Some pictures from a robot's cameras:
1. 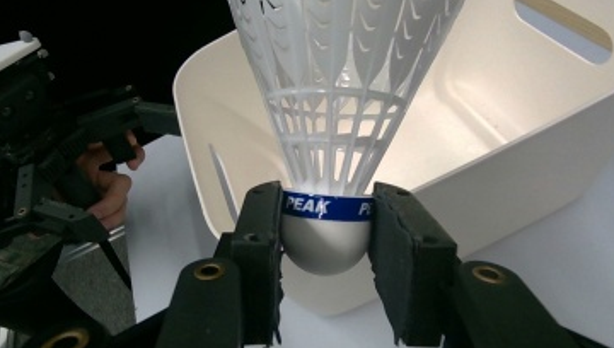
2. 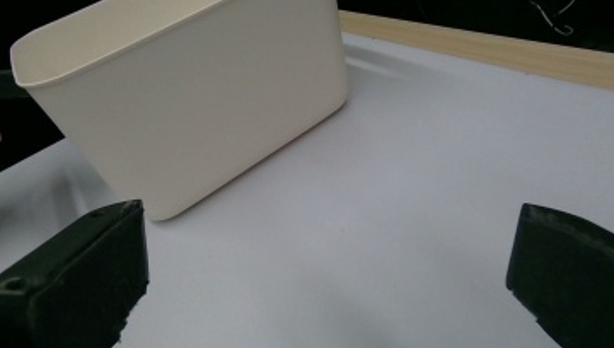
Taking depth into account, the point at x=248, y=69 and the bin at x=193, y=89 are 0.047 meters apart.
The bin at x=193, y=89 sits 0.269 meters from the camera.
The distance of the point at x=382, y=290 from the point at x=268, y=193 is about 0.132 meters.
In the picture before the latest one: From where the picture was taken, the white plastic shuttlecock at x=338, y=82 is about 0.074 meters away.
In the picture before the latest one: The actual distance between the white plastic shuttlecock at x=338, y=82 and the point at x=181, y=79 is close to 0.209 meters.
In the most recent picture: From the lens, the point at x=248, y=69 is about 0.289 meters away.
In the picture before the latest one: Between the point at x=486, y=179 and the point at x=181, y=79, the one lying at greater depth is the point at x=181, y=79.
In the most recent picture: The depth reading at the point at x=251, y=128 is 0.316 meters.
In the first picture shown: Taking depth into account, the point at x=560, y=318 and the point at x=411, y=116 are 0.205 meters apart.
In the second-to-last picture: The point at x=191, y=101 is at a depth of 0.260 meters.
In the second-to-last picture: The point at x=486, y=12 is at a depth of 0.315 meters.
